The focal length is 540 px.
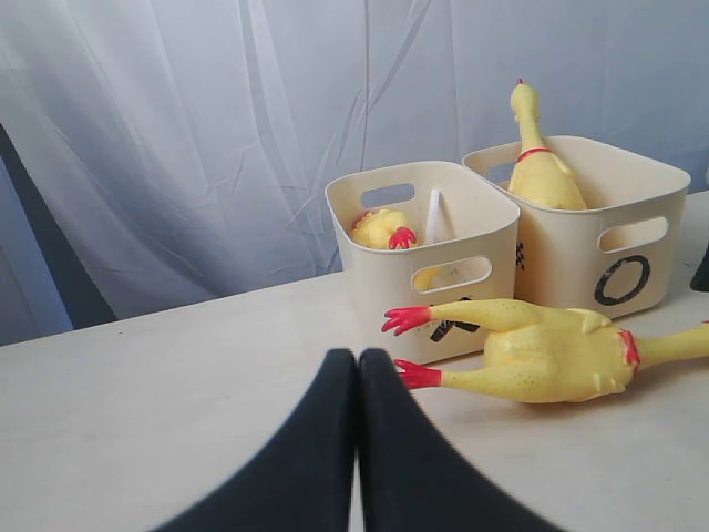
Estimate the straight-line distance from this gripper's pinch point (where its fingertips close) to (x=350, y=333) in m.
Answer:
0.53

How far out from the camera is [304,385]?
1.860ft

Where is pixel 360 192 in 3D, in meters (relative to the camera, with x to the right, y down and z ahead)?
(0.010, -0.065, 0.722)

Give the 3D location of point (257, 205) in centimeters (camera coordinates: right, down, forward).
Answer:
(-15.6, -5.9, 89.4)

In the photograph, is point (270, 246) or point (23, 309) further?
point (23, 309)

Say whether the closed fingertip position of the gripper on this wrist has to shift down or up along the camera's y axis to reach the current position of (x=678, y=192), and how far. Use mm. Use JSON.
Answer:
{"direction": "up", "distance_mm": 79}

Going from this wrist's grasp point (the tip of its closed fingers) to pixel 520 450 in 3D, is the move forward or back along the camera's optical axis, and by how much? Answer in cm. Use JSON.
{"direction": "forward", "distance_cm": 33.9}

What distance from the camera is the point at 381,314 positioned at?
1.787 feet

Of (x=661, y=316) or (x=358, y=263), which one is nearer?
(x=358, y=263)

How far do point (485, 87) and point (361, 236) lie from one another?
38.0 cm

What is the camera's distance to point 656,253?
552 millimetres

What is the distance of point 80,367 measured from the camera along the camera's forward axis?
0.65 m

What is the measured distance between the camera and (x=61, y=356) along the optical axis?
0.68 metres

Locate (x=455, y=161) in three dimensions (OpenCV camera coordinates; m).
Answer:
(0.172, -0.134, 0.914)

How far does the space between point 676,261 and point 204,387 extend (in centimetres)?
59.0

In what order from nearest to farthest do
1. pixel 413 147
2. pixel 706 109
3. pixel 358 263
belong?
pixel 358 263, pixel 413 147, pixel 706 109

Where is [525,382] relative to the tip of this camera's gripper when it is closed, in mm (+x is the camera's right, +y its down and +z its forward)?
(143, 86, 339)

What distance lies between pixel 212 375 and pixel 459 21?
0.60 metres

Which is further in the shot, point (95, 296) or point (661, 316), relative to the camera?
point (95, 296)

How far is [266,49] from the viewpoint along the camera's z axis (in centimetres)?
77.7

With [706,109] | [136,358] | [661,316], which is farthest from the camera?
[706,109]

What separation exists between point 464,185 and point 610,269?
20.4 centimetres

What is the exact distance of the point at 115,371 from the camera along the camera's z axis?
0.63 metres

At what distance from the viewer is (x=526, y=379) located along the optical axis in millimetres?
459

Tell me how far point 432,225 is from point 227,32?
1.276 feet

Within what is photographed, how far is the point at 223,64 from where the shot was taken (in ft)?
2.56

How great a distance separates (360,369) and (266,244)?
843 mm
